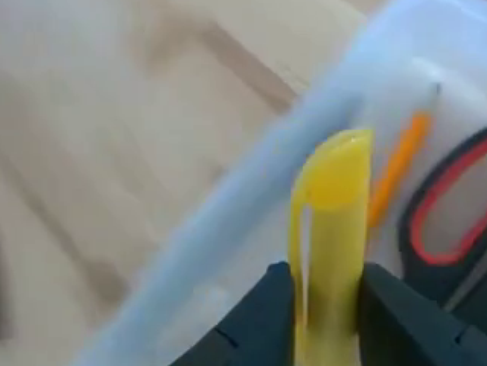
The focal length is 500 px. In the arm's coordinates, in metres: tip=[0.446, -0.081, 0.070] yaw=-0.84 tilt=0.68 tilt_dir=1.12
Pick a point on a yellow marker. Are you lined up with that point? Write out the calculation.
Yellow marker: pixel (324, 293)
Where the gripper would land if lowered straight down: (337, 294)
Gap right in the picture ≈ -0.001 m
Gap up in the picture ≈ -0.001 m
Picture right, in the arm's axes = (cos(yaw), sin(yaw)) = (cos(-0.84), sin(-0.84)) = (0.667, -0.745)
Picture up, in the arm's axes = (-sin(yaw), cos(yaw)) = (0.745, 0.667)
Move = gap right × picture right + gap up × picture up = -0.001 × (0.667, -0.745) + (-0.001) × (0.745, 0.667) = (-0.001, 0.000) m
Goal = tip + move = (0.446, -0.081) + (-0.001, 0.000) = (0.445, -0.081) m
Distance to move = √((-0.001)² + 0.000²) = 0.001 m
Lined up (within 0.02 m)? 0.001 < 0.02, so yes
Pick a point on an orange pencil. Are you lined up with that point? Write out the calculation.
Orange pencil: pixel (396, 168)
Where the gripper would land if lowered straight down: (337, 294)
Gap right in the picture ≈ 0.008 m
Gap up in the picture ≈ 0.053 m
Picture right, in the arm's axes = (cos(yaw), sin(yaw)) = (cos(-0.84), sin(-0.84)) = (0.667, -0.745)
Picture up, in the arm's axes = (-sin(yaw), cos(yaw)) = (0.745, 0.667)
Move = gap right × picture right + gap up × picture up = 0.008 × (0.667, -0.745) + 0.053 × (0.745, 0.667) = (0.045, 0.029) m
Goal = tip + move = (0.446, -0.081) + (0.045, 0.029) = (0.491, -0.052) m
Distance to move = √(0.045² + 0.029²) = 0.054 m
Lined up (within 0.02 m)? 0.054 ≥ 0.02, so no
